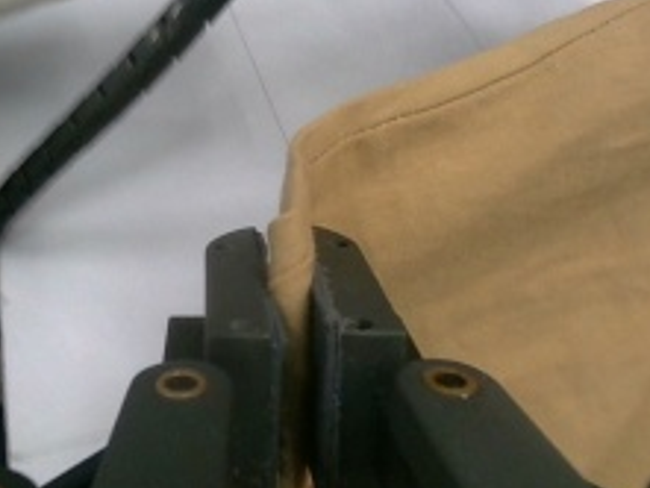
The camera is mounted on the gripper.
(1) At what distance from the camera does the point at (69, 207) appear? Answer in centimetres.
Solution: About 20.9 cm
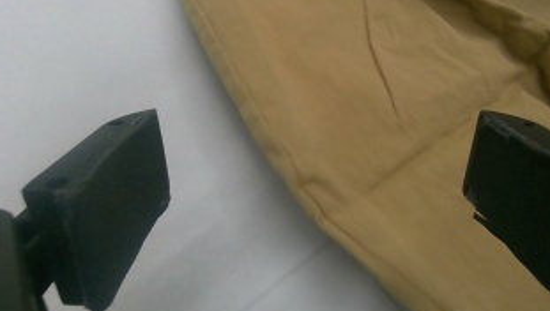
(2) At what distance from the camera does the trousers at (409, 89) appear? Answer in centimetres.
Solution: About 18.0 cm
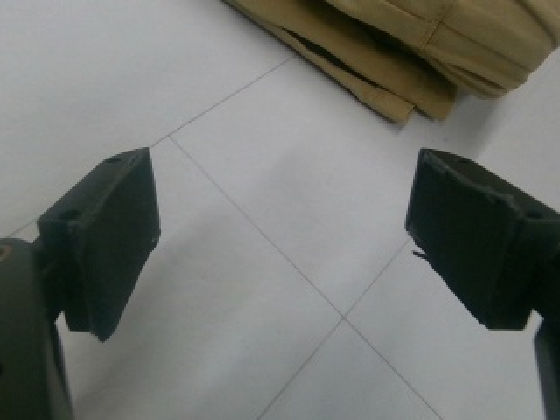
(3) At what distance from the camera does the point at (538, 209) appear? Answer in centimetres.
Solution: About 7.7 cm
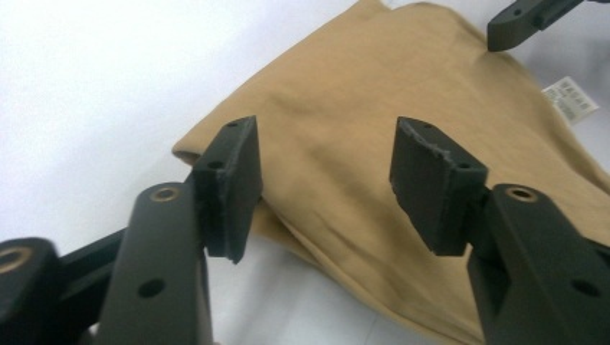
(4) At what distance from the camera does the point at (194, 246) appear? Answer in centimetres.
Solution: About 6.3 cm
